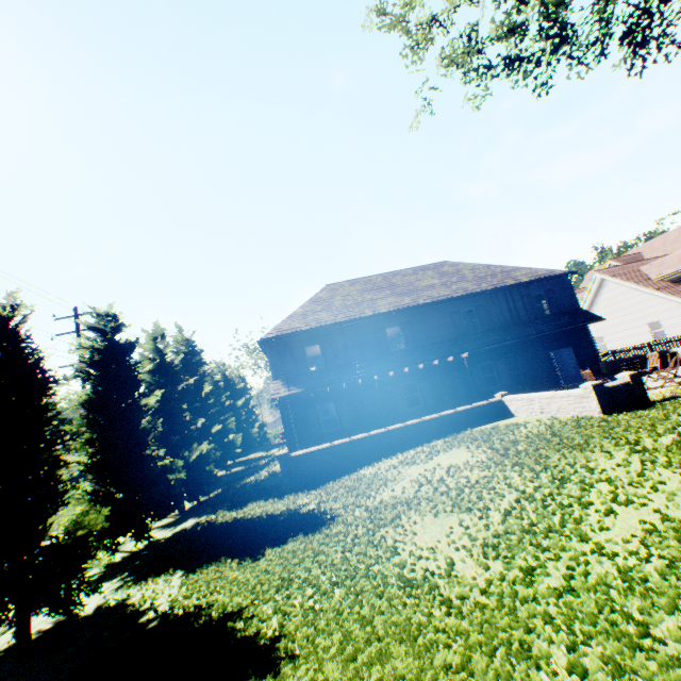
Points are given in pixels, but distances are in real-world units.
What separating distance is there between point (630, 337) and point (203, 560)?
33225 millimetres

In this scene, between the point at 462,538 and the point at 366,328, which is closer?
the point at 462,538

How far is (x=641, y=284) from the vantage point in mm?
25547

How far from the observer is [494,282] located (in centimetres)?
2247

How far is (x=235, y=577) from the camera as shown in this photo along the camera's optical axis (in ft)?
24.6

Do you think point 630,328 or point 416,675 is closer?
point 416,675

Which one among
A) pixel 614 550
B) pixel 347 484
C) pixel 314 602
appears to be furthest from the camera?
pixel 347 484

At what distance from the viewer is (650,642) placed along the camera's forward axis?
108 inches

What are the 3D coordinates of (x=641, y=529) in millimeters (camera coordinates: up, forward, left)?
(-2334, 4207, -3714)

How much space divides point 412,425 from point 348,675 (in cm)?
1144

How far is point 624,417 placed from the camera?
9305 mm

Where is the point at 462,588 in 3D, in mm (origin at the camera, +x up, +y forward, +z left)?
(-3021, 4141, -1482)

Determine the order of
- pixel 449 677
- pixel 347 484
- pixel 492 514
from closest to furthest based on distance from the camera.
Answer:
pixel 449 677, pixel 492 514, pixel 347 484

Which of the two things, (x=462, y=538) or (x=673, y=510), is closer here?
(x=673, y=510)

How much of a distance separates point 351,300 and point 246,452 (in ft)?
67.5

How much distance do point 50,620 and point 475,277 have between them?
25636 mm

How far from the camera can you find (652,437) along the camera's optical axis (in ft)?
22.8

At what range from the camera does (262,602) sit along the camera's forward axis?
6.01m

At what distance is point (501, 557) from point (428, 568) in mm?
1042

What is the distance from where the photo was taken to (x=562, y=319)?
21219 millimetres

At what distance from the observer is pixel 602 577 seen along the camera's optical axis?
3.62 meters

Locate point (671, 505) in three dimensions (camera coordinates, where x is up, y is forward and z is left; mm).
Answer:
(-2211, 4551, -4430)

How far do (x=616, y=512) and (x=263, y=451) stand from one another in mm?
30258
